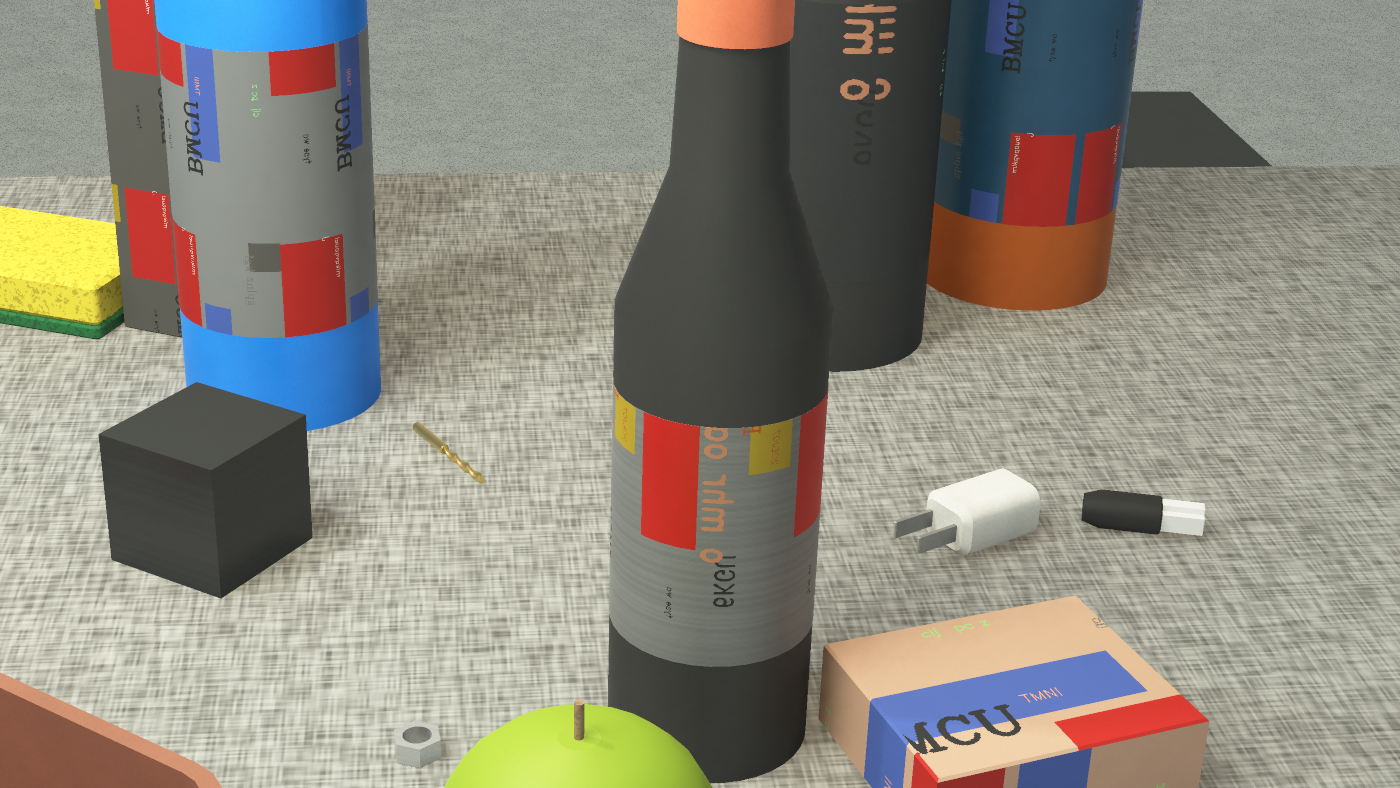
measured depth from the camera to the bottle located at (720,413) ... 0.55m
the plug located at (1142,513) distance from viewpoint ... 0.73m
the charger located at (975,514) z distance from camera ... 0.71m
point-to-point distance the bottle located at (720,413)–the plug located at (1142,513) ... 0.24m
